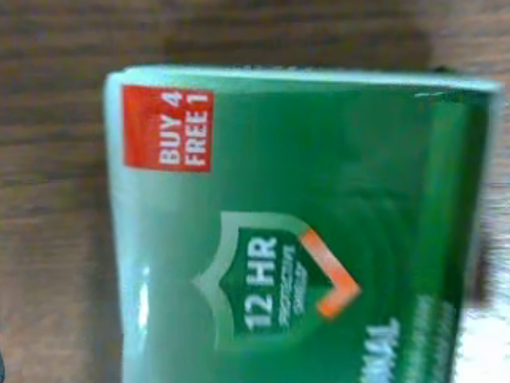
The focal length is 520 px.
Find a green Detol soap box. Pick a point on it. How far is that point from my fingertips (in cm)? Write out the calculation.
Where the fingertips would meet: pixel (245, 349), depth ≈ 9.5 cm
Green Detol soap box: pixel (299, 175), depth ≈ 7.1 cm
Ahead = object depth − fingertip depth = 7.1 − 9.5 = -2.4 cm
Right of the fingertips ≈ 0.7 cm
Down from the fingertips ≈ -3.3 cm
Distance = √(ahead² + right² + down²) = √((-2.4)² + 0.7² + (-3.3)²) = 4.1 cm
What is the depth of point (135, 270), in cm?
7.5
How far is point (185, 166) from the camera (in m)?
0.071
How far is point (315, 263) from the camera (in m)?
0.073
